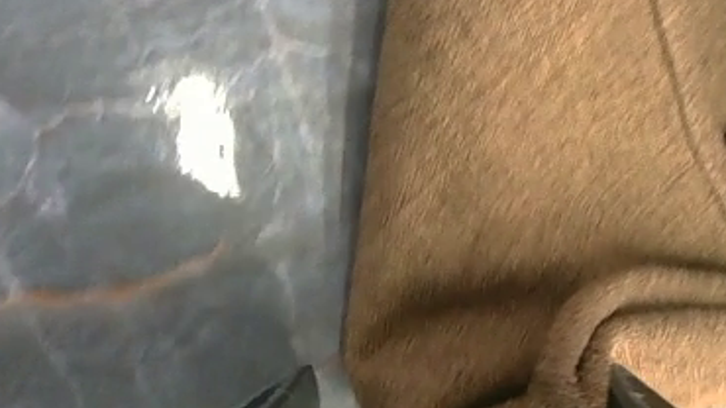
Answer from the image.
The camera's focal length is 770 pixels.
Relative to the camera, the brown napkin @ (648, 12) sits at a depth of 17 cm.
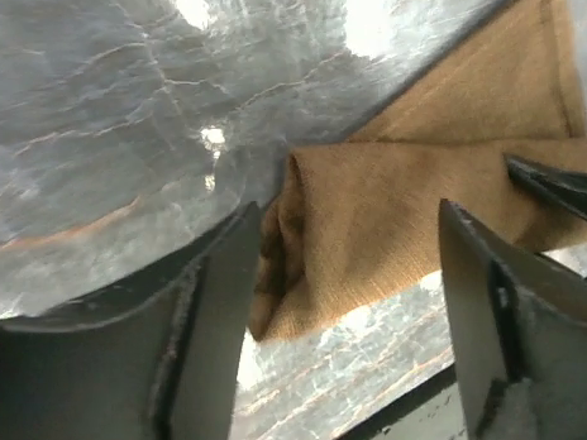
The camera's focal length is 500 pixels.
Relative to the camera, the brown napkin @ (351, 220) sits at a depth of 17 cm.
